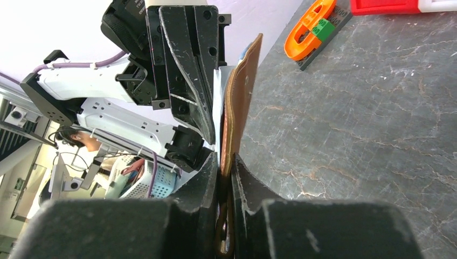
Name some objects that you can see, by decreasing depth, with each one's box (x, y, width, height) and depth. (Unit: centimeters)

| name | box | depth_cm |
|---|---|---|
| orange plastic toy | [284, 0, 53, 61] | 50.6 |
| green toy block | [311, 18, 24, 24] | 42.1 |

